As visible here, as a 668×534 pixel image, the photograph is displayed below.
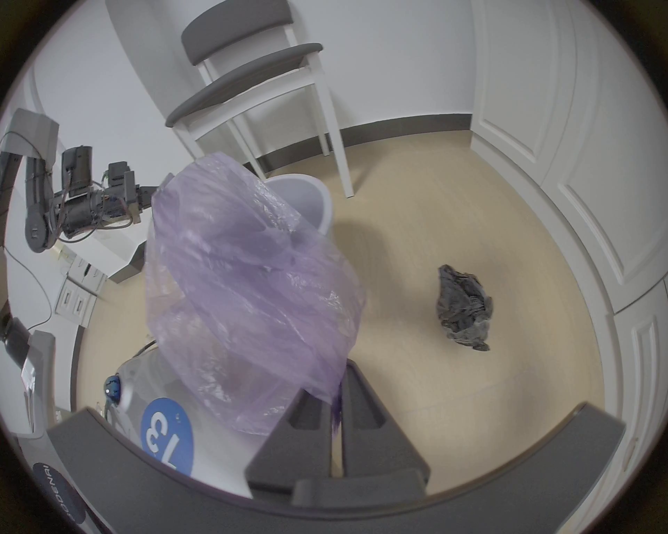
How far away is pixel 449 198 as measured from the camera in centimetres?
46.6

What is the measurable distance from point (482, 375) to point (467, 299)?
0.206 metres

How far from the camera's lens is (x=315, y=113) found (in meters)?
0.610

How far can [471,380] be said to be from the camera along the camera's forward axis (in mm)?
245

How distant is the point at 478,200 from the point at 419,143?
431 mm

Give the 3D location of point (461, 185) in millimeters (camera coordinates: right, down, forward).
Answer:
(420, -269, 481)

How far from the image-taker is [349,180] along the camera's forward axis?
51.9 centimetres

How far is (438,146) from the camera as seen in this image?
62.6 cm

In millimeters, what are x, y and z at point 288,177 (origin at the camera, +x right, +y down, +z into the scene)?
(-70, -143, 264)

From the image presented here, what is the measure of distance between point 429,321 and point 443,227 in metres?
0.255

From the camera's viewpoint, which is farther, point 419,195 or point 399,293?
point 419,195

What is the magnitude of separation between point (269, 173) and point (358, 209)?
23.19 inches

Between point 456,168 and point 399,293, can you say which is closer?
point 399,293

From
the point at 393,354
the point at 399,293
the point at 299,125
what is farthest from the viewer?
the point at 299,125

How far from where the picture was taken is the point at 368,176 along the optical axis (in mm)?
607

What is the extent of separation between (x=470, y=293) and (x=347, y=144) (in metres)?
0.854

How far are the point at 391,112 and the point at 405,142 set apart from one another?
0.153 meters

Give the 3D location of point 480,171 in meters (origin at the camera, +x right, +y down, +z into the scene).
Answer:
(0.545, -0.356, 0.495)

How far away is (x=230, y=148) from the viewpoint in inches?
27.47

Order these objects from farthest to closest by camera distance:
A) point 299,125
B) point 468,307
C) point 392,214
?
point 299,125
point 392,214
point 468,307

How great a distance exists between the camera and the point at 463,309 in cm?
20.4

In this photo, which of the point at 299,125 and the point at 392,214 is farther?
the point at 299,125

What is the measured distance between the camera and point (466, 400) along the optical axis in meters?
0.231
